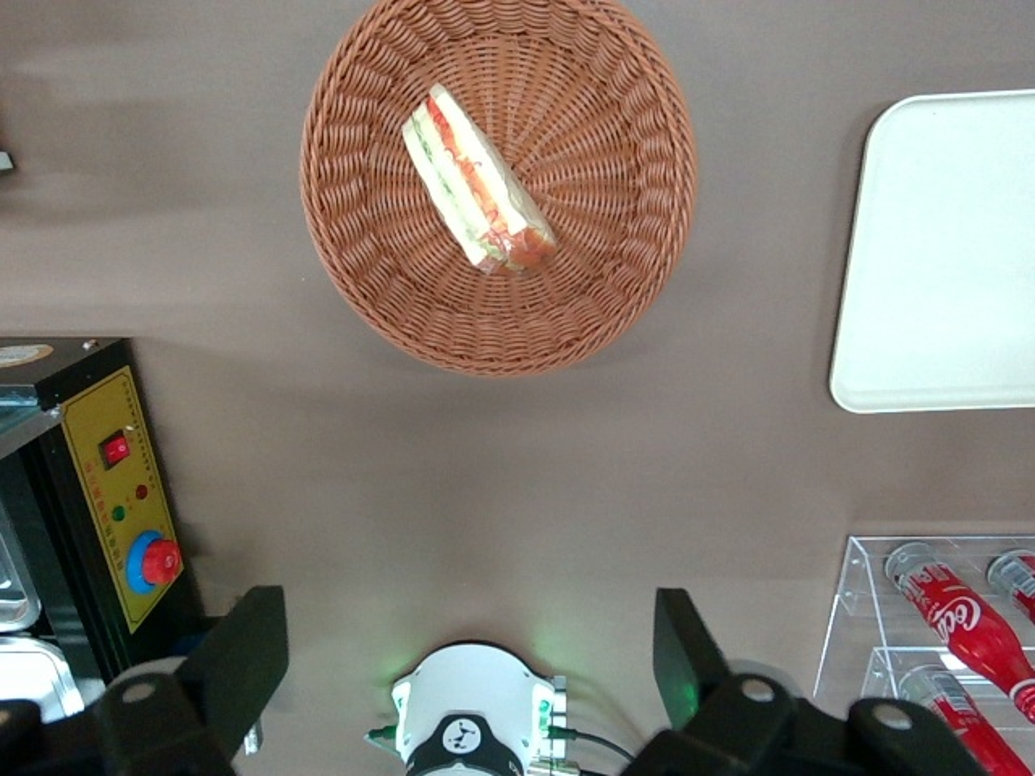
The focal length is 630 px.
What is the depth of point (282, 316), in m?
0.564
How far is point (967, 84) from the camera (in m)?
0.478
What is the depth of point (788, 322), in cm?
55.5
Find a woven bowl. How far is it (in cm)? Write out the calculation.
Location: (566, 81)
Opposite edges: (303, 187), (694, 187)
Size in the image = 694 - 303 = 391 px
Real size ≈ 29.0 cm
Depth = focal length × real size / size in the image = 630 × 29.0 / 391 = 46.7 cm
